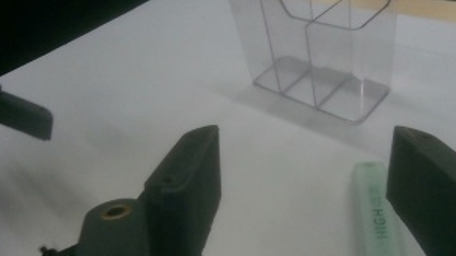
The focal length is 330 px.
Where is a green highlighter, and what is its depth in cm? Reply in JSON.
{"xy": [381, 246], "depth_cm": 18.0}
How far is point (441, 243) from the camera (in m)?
0.076
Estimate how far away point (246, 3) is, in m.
0.266
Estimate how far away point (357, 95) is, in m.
0.251
